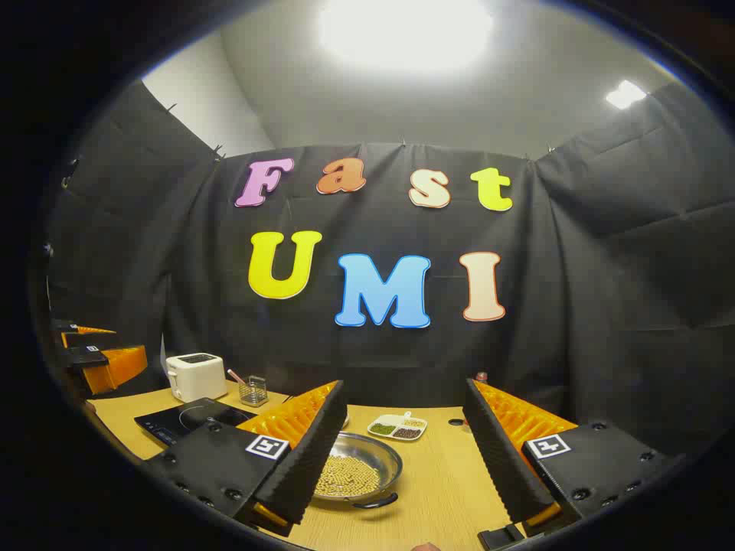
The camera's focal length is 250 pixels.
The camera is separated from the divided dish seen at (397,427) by 0.600 metres.
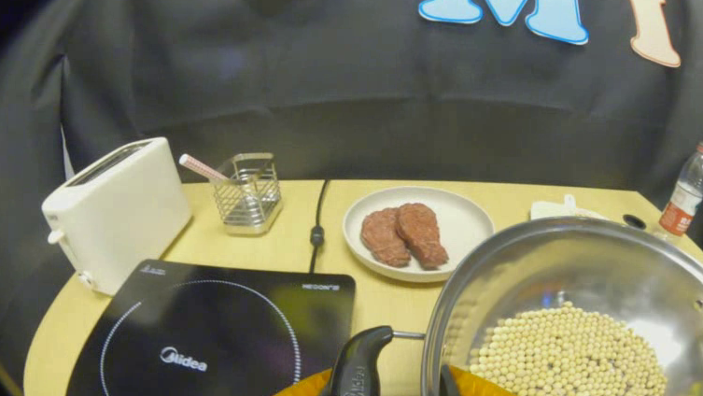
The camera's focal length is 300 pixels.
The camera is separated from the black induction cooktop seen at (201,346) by 0.210 metres.
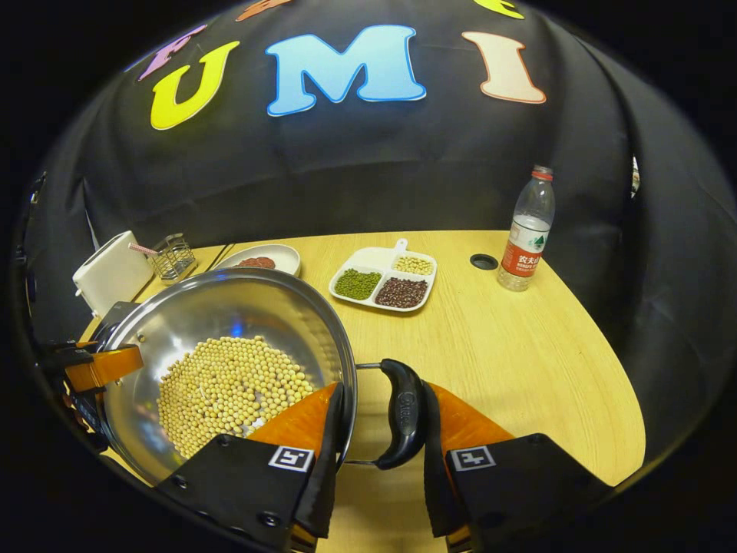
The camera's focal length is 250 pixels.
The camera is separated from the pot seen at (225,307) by 0.238 metres.
